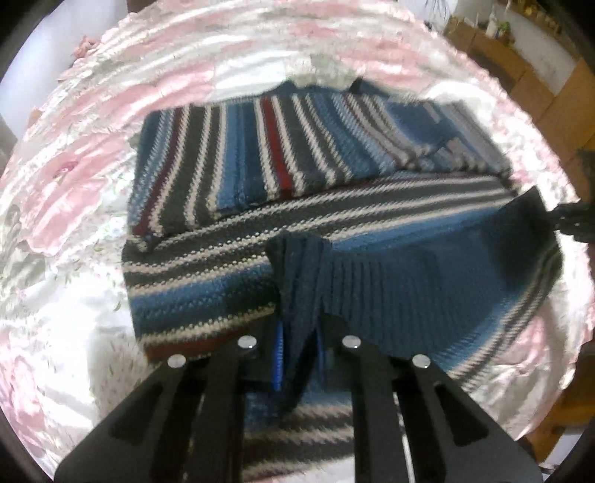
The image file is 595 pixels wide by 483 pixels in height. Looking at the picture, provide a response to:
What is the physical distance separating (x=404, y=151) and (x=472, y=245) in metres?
0.126

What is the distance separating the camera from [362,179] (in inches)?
8.06

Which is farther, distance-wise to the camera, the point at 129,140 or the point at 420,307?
the point at 129,140

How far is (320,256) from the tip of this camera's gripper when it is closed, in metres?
0.036

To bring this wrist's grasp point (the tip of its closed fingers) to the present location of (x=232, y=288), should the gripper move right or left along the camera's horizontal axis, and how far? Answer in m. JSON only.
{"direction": "left", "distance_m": 0.044}

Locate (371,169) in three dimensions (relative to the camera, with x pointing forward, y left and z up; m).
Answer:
(0.205, -0.070, 0.073)

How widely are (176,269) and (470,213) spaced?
0.308 metres

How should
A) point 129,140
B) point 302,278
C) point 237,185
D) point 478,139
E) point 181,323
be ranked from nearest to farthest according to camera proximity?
point 302,278, point 181,323, point 237,185, point 129,140, point 478,139

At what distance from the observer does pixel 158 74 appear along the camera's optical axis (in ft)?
0.869

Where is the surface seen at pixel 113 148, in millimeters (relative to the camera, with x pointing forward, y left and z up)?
(194, 231, 120)

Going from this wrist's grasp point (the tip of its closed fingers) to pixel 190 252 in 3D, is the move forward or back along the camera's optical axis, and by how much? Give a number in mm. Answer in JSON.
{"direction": "forward", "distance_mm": 25}

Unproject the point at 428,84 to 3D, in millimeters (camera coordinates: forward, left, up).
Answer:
(344, -282, 346)

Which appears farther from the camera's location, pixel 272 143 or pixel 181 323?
pixel 272 143

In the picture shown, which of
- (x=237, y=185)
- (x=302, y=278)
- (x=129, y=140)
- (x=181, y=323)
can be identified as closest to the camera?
(x=302, y=278)

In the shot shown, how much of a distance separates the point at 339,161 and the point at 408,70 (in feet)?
1.352

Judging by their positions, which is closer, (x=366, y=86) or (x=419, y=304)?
(x=419, y=304)

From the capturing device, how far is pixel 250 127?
0.703 feet

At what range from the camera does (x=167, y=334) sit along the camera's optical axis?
12.4 centimetres

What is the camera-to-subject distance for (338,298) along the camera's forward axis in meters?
0.139

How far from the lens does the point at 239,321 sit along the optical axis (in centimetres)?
14.0

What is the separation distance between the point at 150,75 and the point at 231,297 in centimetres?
43.0

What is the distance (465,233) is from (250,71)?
37.8 cm

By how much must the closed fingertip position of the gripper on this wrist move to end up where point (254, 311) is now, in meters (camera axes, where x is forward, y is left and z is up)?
(0.014, 0.029, -0.009)

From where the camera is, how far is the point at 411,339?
0.135 metres

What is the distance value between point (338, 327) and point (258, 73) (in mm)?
368

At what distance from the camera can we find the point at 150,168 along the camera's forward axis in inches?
6.84

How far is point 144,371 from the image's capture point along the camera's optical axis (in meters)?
0.115
